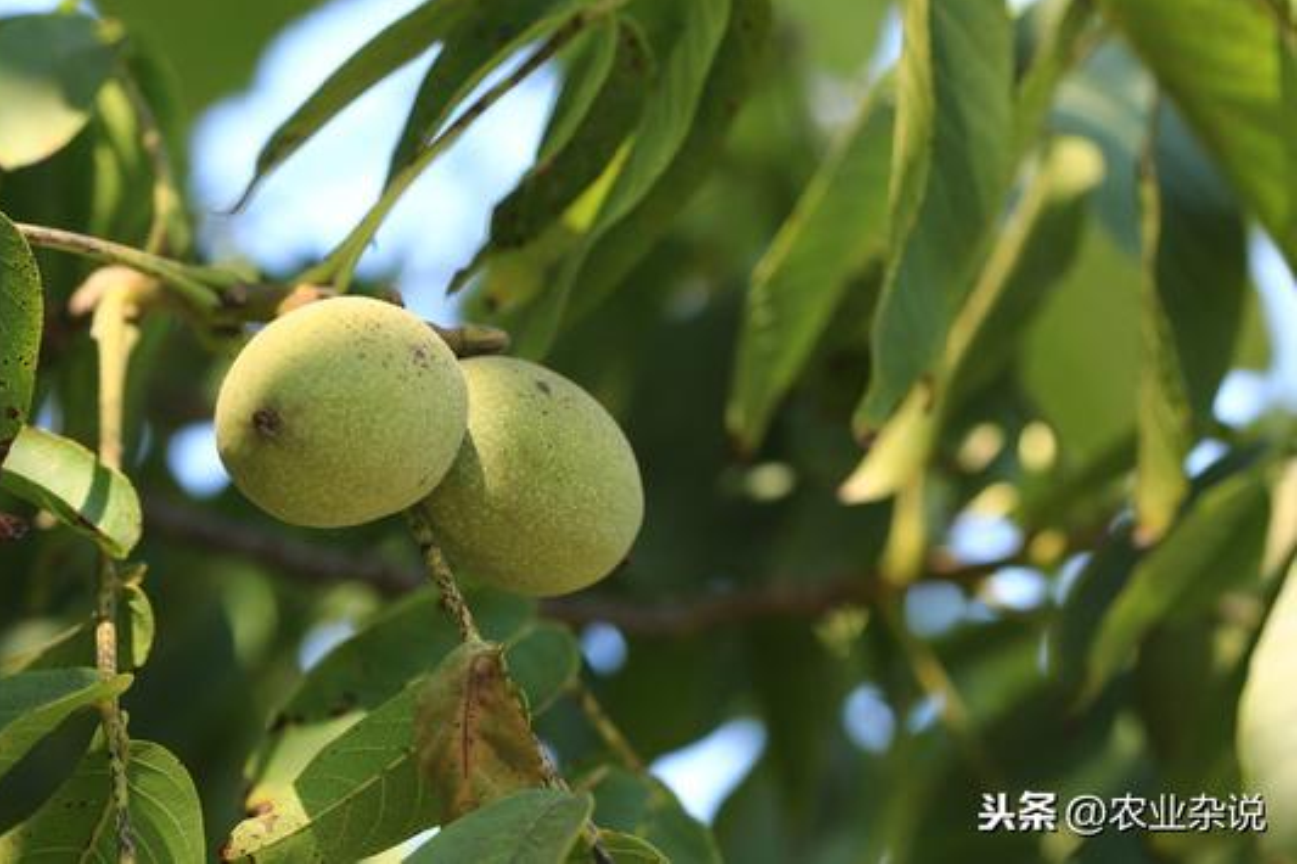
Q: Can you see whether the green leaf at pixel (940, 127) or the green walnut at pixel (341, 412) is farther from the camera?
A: the green leaf
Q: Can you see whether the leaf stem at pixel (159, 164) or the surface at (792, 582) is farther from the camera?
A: the surface at (792, 582)
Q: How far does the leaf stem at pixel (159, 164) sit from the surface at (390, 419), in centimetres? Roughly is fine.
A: It's about 16cm.
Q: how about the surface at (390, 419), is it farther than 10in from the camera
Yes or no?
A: Yes
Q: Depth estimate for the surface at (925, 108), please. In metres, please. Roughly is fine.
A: Roughly 0.66m.
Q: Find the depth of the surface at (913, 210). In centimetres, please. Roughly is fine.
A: Maybe 65cm.
